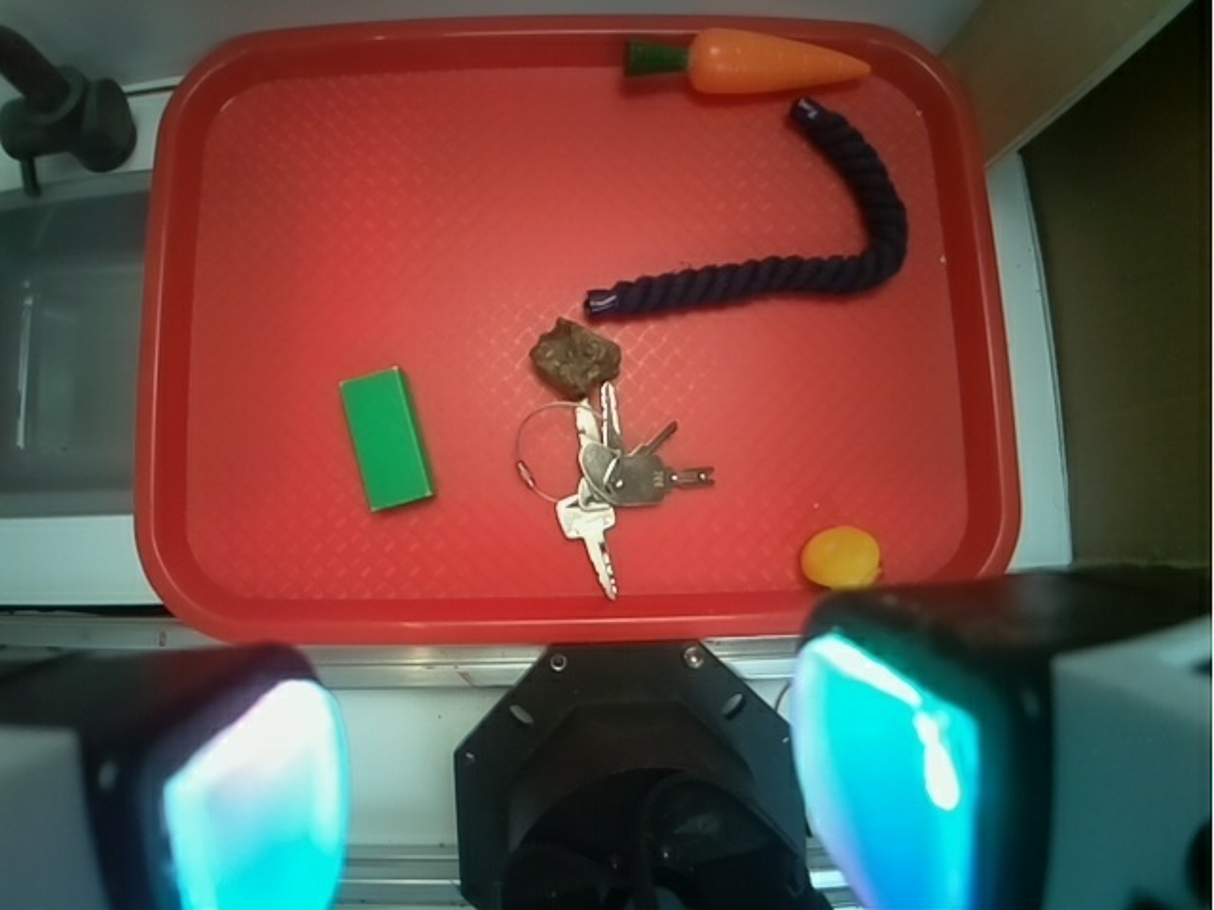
**Question:** Can you estimate how long the green block is, in cm? Number only.
**Answer:** 6.6

**Question:** Please work out how wide the green block is. Answer in cm. Number only.
**Answer:** 3.3

**Question:** Give me the depth of the green block. Answer in cm. Number only.
**Answer:** 29.7

**Question:** What distance separates the keys from the camera, in cm? Number only.
**Answer:** 30.0

**Question:** Between the tray near [285, 209] and the keys near [613, 478], what's the distance, in cm? Number only.
**Answer:** 21.7

